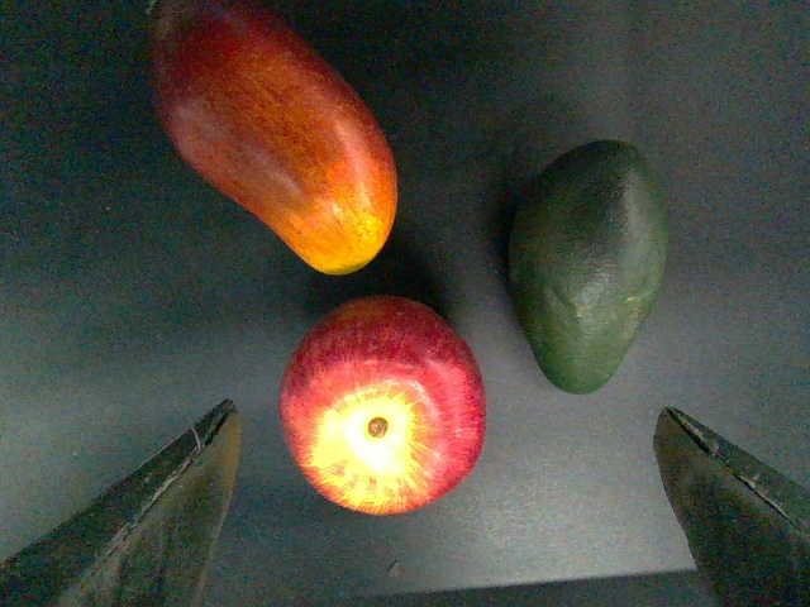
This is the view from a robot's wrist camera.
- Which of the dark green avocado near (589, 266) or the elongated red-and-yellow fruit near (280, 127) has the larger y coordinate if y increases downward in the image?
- The dark green avocado.
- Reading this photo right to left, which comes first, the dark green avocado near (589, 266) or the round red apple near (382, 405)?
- The dark green avocado.
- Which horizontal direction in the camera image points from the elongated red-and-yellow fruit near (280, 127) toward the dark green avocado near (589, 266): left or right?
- Right.
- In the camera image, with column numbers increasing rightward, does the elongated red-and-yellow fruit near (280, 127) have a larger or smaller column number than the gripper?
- Smaller.
